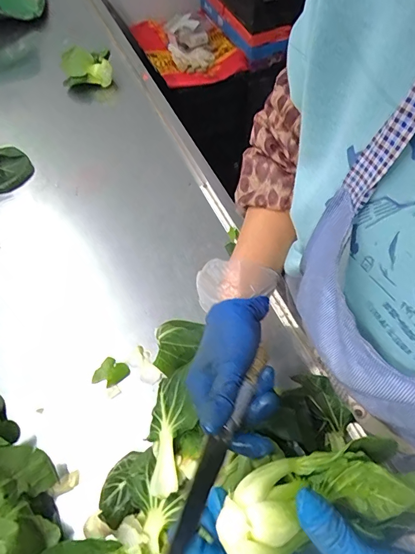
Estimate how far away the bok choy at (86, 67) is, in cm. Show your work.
Edges: (61, 67), (112, 67)
Actual size ≈ 10.5 cm
Size in the image = 112 - 61 = 51 px
Focal length ≈ 390 px
Distance = focal length * actual size / size in the image = 390 * 10.5 / 51 = 80.3 cm
